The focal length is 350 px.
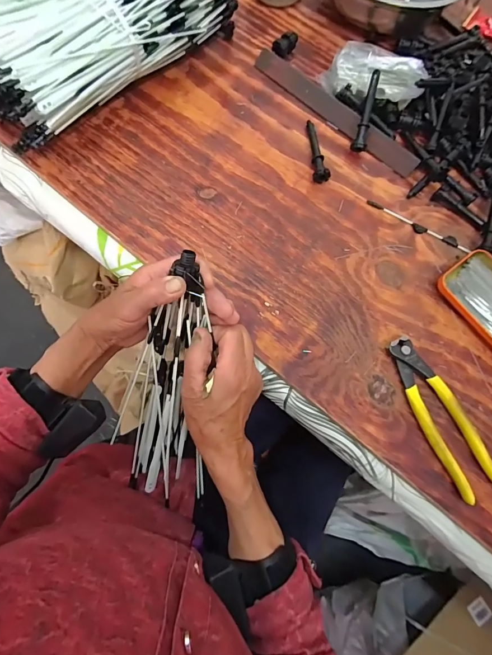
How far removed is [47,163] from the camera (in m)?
0.42

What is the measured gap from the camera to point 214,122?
461mm

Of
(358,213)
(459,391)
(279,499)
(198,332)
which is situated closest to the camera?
(198,332)

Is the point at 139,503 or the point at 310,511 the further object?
the point at 310,511

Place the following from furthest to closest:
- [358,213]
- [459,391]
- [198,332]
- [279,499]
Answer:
[279,499], [358,213], [459,391], [198,332]

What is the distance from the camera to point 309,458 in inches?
23.95

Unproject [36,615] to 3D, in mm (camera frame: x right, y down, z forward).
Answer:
(-109, 148, 184)

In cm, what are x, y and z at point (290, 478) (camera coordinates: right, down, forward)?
(7.0, 24.6, 60.0)

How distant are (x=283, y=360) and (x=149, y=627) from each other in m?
0.24

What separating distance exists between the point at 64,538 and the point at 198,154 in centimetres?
42.9

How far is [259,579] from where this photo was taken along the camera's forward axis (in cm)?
34.9

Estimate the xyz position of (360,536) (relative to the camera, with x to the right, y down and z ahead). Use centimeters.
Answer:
(27.5, 50.7, 91.0)

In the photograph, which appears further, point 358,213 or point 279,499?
point 279,499

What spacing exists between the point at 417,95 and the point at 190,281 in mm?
405

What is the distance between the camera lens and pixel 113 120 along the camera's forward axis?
446 mm

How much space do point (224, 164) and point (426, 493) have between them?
438 millimetres

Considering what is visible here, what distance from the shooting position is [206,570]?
331mm

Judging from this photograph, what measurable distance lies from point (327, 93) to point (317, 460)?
55.9 cm

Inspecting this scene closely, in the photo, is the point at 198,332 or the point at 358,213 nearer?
the point at 198,332

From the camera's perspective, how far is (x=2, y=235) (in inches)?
31.01

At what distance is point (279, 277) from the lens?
1.360 ft

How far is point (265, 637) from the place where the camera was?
0.34 m

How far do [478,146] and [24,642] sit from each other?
24.61 inches
